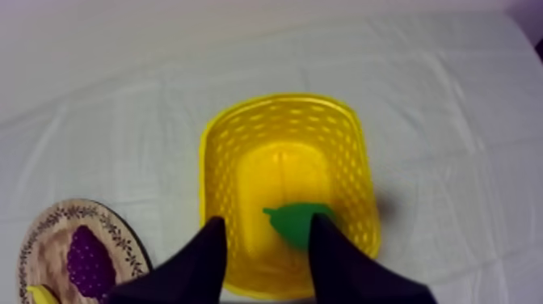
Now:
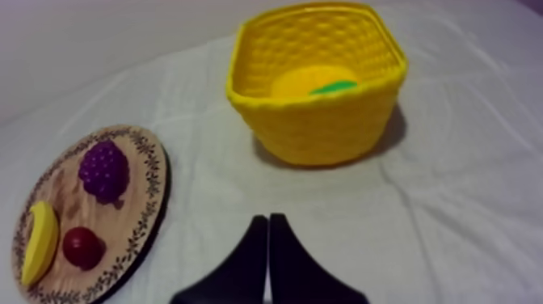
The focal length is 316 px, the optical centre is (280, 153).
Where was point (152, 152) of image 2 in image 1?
[130, 249]
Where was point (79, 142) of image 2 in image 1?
[47, 213]
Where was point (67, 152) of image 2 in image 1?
[38, 223]
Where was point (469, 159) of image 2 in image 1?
[416, 275]
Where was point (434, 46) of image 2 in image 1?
[415, 109]
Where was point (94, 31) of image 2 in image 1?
[25, 65]
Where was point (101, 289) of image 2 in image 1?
out of view
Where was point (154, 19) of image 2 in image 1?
[92, 46]
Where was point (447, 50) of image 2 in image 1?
[427, 117]
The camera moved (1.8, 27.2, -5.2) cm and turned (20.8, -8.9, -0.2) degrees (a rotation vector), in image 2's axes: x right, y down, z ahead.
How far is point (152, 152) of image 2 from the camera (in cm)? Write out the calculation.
In image 1: (130, 249)
Lens distortion: too large to triangulate
Depth by eye ~ 39.8 cm
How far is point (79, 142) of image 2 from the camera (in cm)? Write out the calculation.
In image 1: (47, 213)
Lens distortion: too large to triangulate
Depth by eye ~ 46.6 cm
